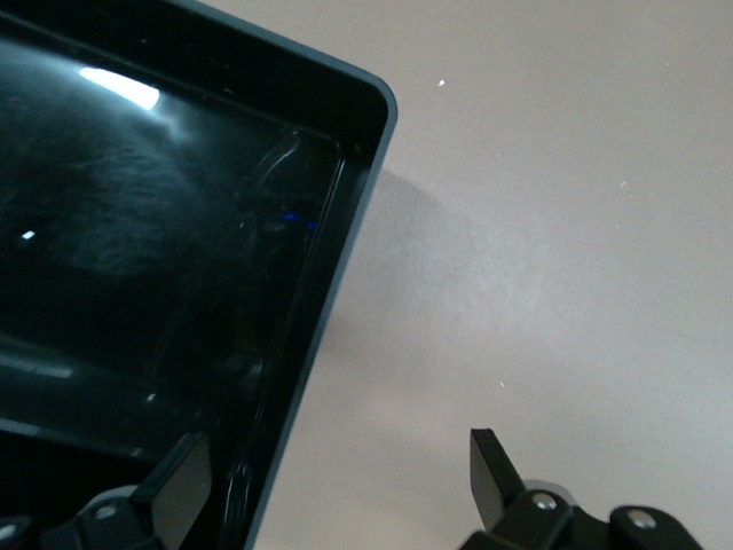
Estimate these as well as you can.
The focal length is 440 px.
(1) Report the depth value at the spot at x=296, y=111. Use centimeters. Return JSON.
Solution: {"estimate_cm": 22.6}
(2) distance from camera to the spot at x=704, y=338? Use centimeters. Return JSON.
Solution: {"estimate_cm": 31.5}
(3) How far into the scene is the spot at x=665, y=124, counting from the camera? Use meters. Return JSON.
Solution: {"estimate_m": 0.286}
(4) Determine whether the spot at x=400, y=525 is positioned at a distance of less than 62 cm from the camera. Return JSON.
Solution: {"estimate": true}
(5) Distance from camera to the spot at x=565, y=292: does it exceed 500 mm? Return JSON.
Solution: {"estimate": false}
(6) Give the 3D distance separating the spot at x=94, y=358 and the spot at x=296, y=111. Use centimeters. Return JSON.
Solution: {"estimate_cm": 18.3}
